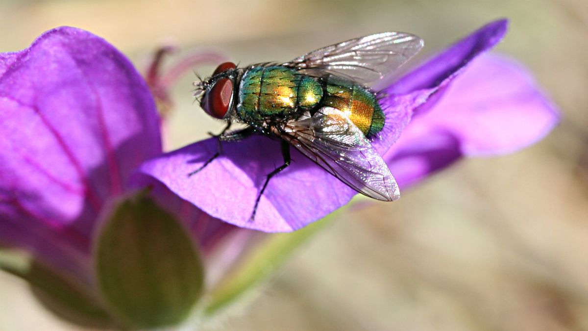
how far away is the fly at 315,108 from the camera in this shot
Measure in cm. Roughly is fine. About 6 cm
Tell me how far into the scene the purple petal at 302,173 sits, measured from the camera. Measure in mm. About 55 mm
